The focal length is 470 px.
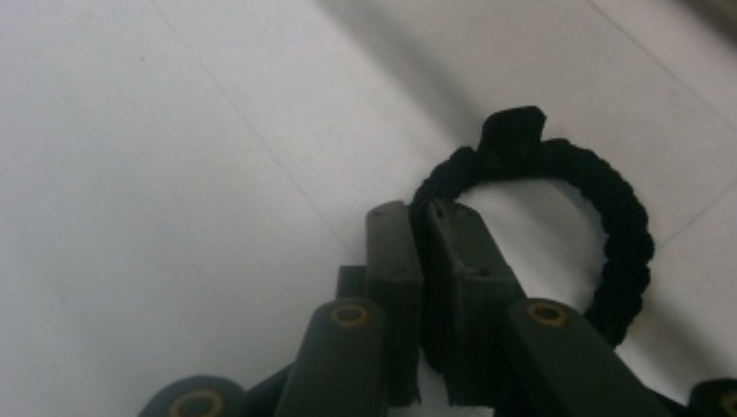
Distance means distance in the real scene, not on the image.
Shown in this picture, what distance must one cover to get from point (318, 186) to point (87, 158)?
0.215 ft

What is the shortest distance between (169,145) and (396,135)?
62mm

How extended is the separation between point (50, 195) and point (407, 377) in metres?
0.111

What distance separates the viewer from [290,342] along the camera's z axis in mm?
112

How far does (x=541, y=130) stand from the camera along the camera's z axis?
9.8 cm

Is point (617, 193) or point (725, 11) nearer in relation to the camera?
point (617, 193)

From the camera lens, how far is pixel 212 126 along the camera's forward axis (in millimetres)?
128

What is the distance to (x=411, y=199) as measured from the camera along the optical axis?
102 millimetres

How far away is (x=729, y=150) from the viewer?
4.41 inches

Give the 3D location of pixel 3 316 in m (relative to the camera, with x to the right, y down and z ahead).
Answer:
(-0.094, 0.028, 0.121)

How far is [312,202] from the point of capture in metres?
0.120

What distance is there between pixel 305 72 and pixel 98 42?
0.210 ft

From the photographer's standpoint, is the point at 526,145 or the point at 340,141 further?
the point at 340,141

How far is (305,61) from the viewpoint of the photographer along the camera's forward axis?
130 mm

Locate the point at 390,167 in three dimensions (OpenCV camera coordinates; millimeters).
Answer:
(6, -10, 120)

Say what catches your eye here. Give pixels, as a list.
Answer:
- black braided bracelet (614, 214)

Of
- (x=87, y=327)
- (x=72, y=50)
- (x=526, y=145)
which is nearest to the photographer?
(x=526, y=145)

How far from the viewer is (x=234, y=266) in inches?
4.65
